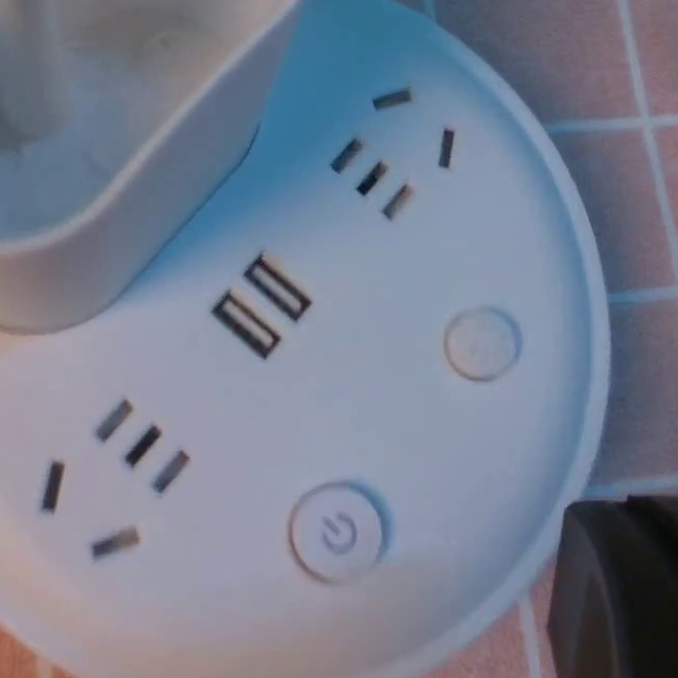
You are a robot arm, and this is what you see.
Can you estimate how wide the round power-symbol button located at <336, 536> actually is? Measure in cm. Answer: 1.5
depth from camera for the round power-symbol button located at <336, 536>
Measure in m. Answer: 0.153
